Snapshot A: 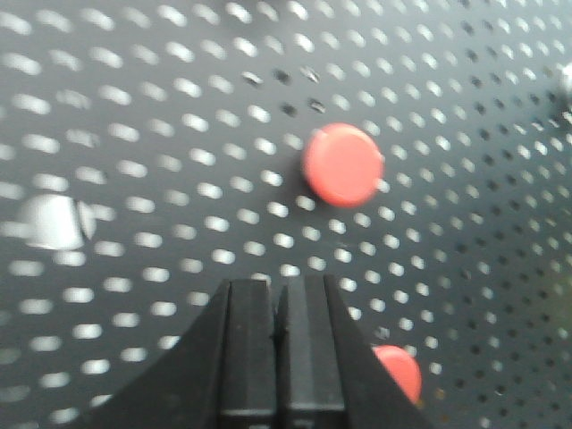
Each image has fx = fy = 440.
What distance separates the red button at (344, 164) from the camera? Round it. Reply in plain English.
Looks like 21 cm.

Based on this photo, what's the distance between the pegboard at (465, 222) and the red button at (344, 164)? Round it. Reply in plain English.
Looks like 10 cm.

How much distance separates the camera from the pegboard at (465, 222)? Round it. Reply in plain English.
It's about 27 cm away.

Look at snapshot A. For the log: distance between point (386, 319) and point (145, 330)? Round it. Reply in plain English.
Estimated: 13 cm.

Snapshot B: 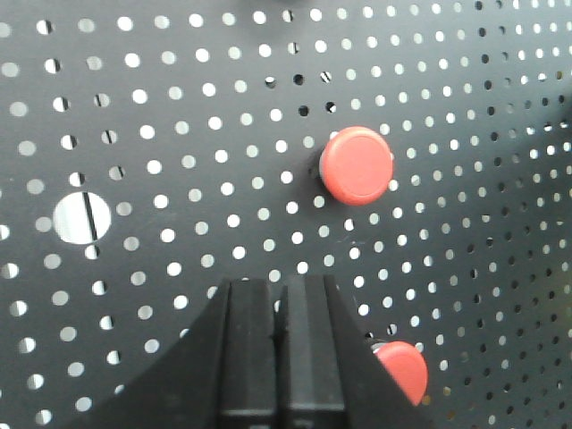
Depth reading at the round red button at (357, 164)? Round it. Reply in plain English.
Approximately 22 cm.

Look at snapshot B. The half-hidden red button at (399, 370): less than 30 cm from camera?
yes

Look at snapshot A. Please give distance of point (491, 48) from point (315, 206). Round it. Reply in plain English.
Straight line: 16 cm.

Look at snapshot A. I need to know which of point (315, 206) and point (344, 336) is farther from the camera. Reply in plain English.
Point (315, 206) sits farther back.

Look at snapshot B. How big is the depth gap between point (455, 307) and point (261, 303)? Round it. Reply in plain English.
17 cm more distance.

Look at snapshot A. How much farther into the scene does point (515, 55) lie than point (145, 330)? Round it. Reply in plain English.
My estimate is 9 cm.

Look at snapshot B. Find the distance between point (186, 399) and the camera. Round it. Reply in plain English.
Its depth is about 7 cm.

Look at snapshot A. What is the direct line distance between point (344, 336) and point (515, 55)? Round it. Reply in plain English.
I get 27 cm.

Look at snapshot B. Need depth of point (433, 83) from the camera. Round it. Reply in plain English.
Approximately 26 cm.

